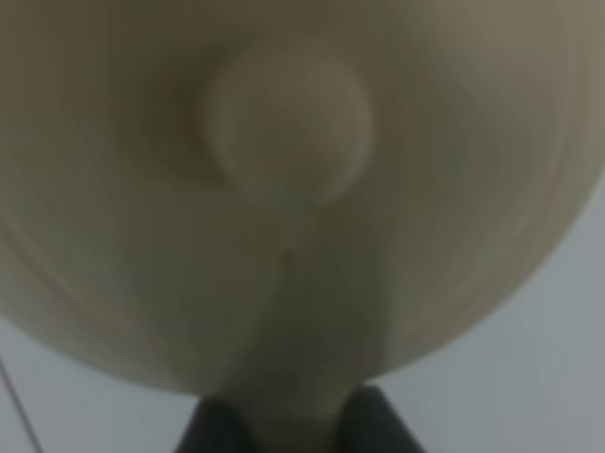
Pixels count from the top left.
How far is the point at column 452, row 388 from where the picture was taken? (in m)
Around 0.45 m
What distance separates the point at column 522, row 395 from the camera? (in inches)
Around 17 in
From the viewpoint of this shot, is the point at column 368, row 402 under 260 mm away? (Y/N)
Y
